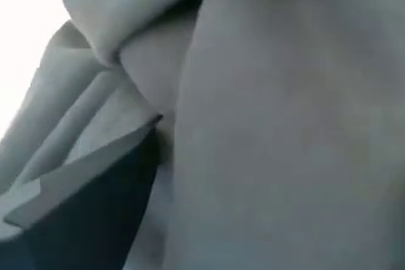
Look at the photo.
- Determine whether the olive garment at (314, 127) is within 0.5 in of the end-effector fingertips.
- No.
